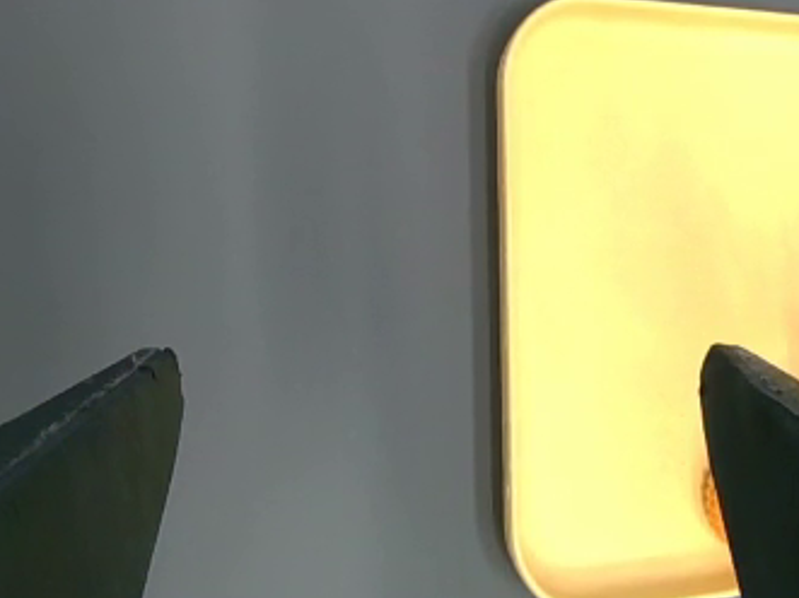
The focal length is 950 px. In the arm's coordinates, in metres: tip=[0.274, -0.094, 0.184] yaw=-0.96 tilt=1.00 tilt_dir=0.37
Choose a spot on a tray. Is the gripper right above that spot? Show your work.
Tray: at (679, 169)
Going straight down, the gripper lands at: (266, 352)
Gap right in the image: about 0.155 m
Gap up in the image: about 0.067 m
Image right, in the arm's axes = (cos(yaw), sin(yaw)) = (cos(-0.96), sin(-0.96)) = (0.574, -0.819)
Image up, in the arm's axes = (-sin(yaw), cos(yaw)) = (0.819, 0.574)
Move = gap right * image right + gap up * image up = 0.155 * (0.574, -0.819) + 0.067 * (0.819, 0.574) = (0.144, -0.088) m
Goal = tip + move = (0.274, -0.094) + (0.144, -0.088) = (0.418, -0.182) m
Length of the move = sqrt(0.144^2 + (-0.088)^2) = 0.169 m
Lined up (within 0.02 m)? 0.169 >= 0.02, so no
